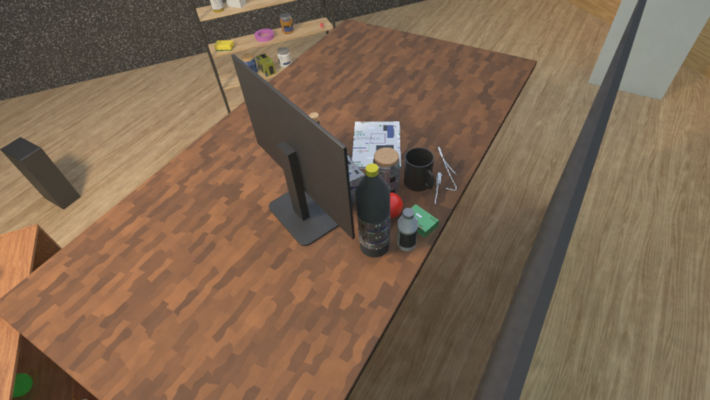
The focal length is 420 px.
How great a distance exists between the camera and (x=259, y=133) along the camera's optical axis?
1284mm

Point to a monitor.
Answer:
[301,161]

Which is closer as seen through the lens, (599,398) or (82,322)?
(82,322)

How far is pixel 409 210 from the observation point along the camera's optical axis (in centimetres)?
111.4

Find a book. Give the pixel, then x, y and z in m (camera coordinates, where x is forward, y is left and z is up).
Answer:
(374, 140), at (1.511, -0.070, 0.213)

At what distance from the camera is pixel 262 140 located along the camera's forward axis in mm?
1291

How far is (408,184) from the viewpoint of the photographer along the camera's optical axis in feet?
4.408

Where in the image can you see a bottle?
(407, 230)

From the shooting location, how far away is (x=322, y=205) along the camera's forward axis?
1.138 metres

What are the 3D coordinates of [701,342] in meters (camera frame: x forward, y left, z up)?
(1.795, -1.488, -0.611)

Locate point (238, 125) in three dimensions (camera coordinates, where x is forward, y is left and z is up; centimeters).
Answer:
(163.1, 45.3, 28.9)

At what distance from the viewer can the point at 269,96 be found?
104.9 centimetres

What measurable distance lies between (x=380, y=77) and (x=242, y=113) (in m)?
0.601

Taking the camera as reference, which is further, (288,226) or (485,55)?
(485,55)

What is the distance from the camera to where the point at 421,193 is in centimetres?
134.2

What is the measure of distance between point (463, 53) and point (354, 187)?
3.187ft

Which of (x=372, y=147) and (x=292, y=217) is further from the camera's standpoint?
(x=372, y=147)

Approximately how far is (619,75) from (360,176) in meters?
0.752

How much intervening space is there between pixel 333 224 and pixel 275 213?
19.0 cm

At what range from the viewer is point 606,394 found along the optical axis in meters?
1.679
